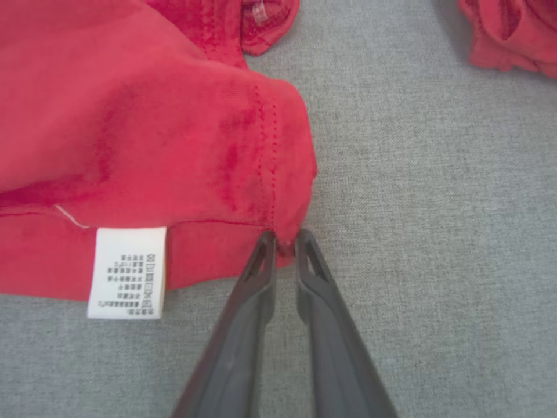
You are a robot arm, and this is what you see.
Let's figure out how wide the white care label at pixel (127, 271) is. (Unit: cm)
2.7 centimeters
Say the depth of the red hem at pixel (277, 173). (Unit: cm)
10.1 centimeters
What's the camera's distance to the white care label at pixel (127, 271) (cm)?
10.1 centimeters
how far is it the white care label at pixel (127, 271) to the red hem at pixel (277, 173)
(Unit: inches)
2.5 inches
